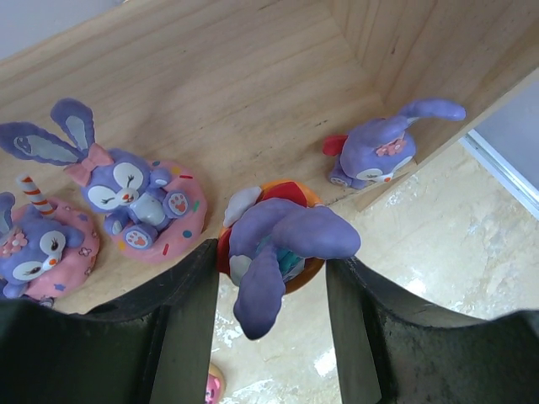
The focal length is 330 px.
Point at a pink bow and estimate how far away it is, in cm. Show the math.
Position in the image: (79, 172)
Edge pixels: (73, 179), (106, 151)
Size in pixels = √((106 − 73)² + (179 − 151)²) = 43 px
Real size ≈ 2.0 cm
Distance from the camera = focal length × real size ÷ size in pixels = 330 × 2.0 ÷ 43 = 15.3 cm
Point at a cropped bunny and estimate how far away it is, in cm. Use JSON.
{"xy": [120, 185], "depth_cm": 16.9}
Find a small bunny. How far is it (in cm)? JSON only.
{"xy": [34, 241], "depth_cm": 16.1}
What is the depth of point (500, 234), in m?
0.396
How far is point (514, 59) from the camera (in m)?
0.104
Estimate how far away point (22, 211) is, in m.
0.190
